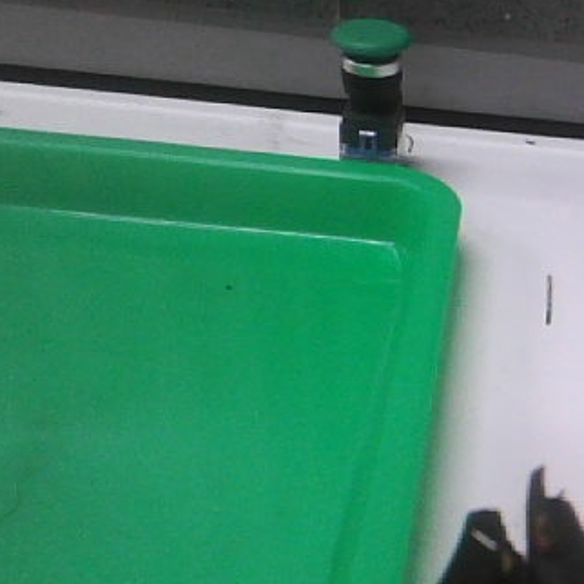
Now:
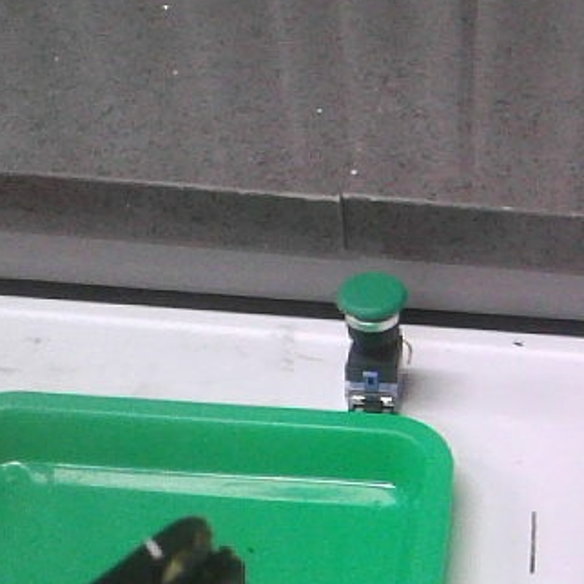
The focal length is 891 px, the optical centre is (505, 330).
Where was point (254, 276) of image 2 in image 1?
[241, 57]
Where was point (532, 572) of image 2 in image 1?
[548, 323]
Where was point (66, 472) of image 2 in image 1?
[20, 215]
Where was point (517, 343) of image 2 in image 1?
[529, 142]
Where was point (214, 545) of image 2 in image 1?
on the gripper
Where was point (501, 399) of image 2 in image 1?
[512, 184]
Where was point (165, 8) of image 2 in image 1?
out of view
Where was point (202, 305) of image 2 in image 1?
[182, 95]
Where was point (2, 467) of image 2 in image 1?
out of view
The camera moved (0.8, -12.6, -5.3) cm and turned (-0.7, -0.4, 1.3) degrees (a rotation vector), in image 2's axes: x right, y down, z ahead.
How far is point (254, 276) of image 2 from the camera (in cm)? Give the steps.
Match in image 1: (241, 57)
Lens distortion: small
Without the rotation = (241, 57) rotated by (0.7, 0.4, -1.3) degrees = (241, 52)
Disparity in y = 52 − 276 = -224 px
Pixels from centre = 52 − 330 = -278 px
Depth = (focal length × move down − pixels from centre × move ahead) ÷ disparity = (891 × (-12.6) − (-278) × (-5.3)) ÷ (-224) = (-11226.6 − 1473.4) ÷ (-224) = -12700 ÷ (-224) = 56.7 cm
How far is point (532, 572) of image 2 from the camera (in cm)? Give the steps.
Match in image 1: (548, 323)
Lens distortion: small
Without the rotation = (548, 323) rotated by (0.7, 0.4, -1.3) degrees = (554, 311)
Disparity in y = 311 − 572 = -261 px
Pixels from centre = 311 − 330 = -19 px
Depth = (focal length × move down − pixels from centre × move ahead) ÷ disparity = (891 × (-12.6) − (-19) × (-5.3)) ÷ (-261) = (-11226.6 − 100.7) ÷ (-261) = -11327.3 ÷ (-261) = 43.4 cm
